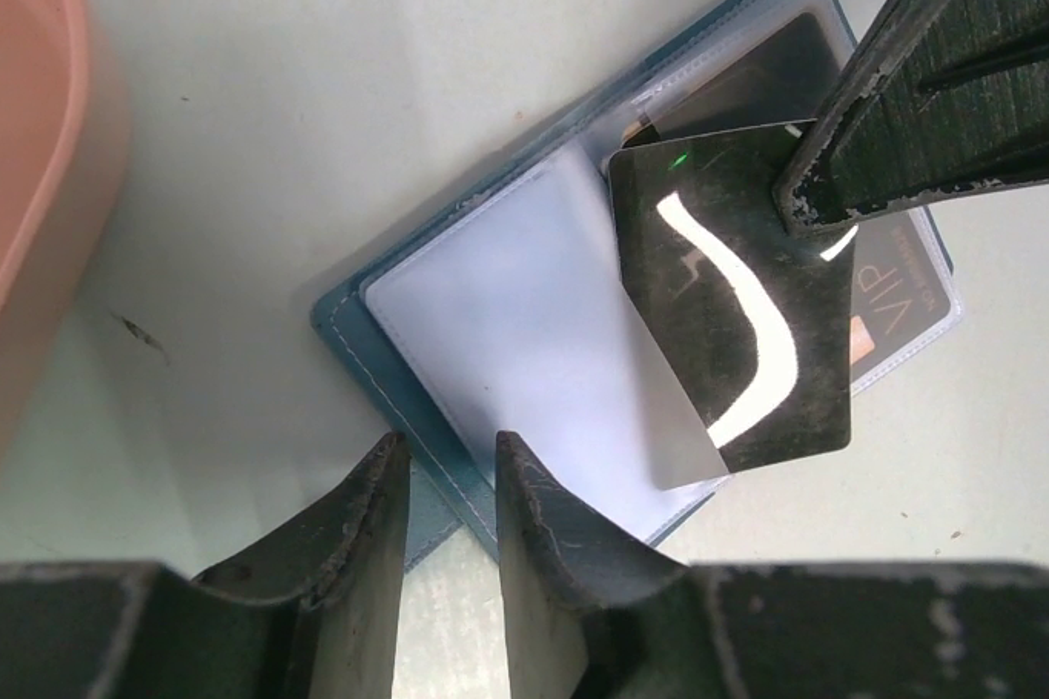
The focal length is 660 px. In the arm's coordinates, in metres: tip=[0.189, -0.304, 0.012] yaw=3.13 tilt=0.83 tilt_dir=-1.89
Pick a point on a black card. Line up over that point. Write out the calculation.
Black card: pixel (739, 298)
Going straight down, the gripper lands at: (446, 446)
Error right in the image ≈ 0.068 m
Error up in the image ≈ 0.034 m
Image right, in the arm's axes = (cos(yaw), sin(yaw)) = (cos(3.13), sin(3.13)) = (-1.000, 0.012)
Image up, in the arm's axes = (-sin(yaw), cos(yaw)) = (-0.012, -1.000)
Move = error right * image right + error up * image up = 0.068 * (-1.000, 0.012) + 0.034 * (-0.012, -1.000) = (-0.068, -0.033) m
Goal = tip + move = (0.189, -0.304) + (-0.068, -0.033) = (0.121, -0.337) m
Length of the move = sqrt((-0.068)^2 + (-0.033)^2) = 0.076 m
Lined up before the move (within 0.02 m)? 0.076 >= 0.02, so no
